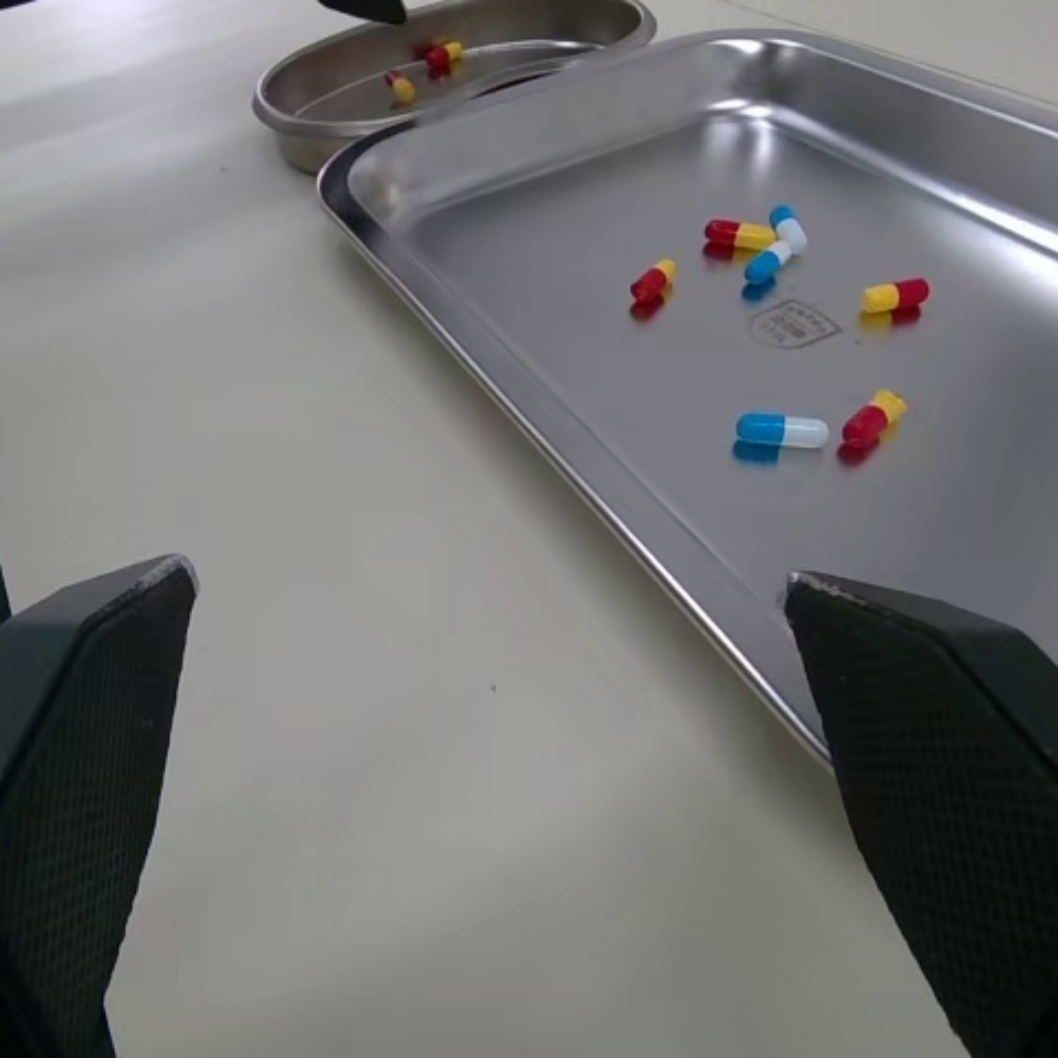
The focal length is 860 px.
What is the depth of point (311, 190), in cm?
35.3
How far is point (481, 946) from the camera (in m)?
0.146
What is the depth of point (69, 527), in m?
0.233
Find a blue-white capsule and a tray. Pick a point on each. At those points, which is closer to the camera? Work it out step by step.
Blue-white capsule: at (761, 428), depth ~ 21.3 cm
Tray: at (510, 214), depth ~ 31.3 cm
Compare the depths: 21.3 < 31.3
Answer: blue-white capsule
